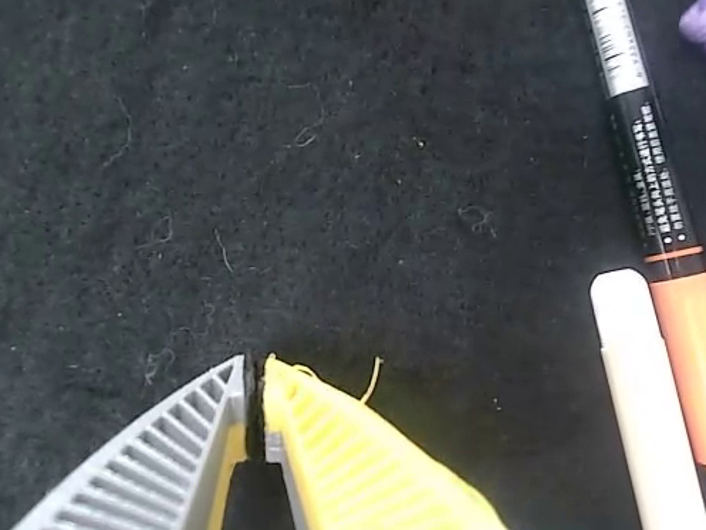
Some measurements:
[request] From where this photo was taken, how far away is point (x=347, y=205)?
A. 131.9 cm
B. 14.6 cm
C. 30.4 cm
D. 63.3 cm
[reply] B. 14.6 cm
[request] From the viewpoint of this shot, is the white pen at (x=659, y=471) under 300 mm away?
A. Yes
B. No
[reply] A. Yes
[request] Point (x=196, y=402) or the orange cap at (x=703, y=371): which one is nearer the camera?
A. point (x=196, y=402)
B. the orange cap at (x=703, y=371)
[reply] A. point (x=196, y=402)
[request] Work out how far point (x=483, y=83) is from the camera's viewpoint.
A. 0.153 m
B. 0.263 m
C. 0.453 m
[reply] A. 0.153 m
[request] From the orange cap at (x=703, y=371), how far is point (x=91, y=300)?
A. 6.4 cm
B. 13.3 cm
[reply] B. 13.3 cm
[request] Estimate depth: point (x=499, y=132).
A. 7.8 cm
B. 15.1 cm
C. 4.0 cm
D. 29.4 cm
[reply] B. 15.1 cm
